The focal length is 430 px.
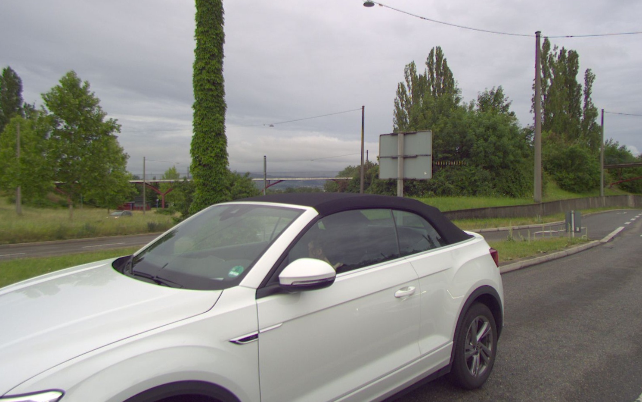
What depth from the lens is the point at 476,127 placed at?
109 feet

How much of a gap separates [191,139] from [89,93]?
70.4 ft

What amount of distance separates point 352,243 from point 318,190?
93 centimetres

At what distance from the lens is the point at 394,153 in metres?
14.5

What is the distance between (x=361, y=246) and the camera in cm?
409

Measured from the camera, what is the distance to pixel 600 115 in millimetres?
64373

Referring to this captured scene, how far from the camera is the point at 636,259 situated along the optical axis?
10.8 m

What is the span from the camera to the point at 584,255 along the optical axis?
37.1ft

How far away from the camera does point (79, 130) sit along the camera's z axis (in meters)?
28.7

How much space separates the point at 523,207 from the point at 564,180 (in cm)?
2426

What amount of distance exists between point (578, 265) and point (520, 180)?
25.3 meters

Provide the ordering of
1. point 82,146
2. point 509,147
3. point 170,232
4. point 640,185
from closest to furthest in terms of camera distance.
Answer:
point 170,232, point 82,146, point 509,147, point 640,185

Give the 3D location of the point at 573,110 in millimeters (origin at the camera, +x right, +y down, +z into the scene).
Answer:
(45844, -15814, 77490)

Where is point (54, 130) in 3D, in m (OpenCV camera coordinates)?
(-17.95, -4.57, 28.72)

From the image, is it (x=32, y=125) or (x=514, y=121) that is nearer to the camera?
(x=32, y=125)

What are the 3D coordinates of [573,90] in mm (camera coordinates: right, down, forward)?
(45332, -19121, 76747)

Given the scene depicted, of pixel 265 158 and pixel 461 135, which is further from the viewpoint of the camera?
pixel 461 135

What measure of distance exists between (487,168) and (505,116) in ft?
14.8

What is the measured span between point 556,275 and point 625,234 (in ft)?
41.2

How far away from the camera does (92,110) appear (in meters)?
31.5

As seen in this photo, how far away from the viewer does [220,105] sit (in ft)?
47.4

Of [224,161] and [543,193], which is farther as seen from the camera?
[543,193]

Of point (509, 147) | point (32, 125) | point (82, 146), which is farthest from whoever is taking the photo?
point (509, 147)
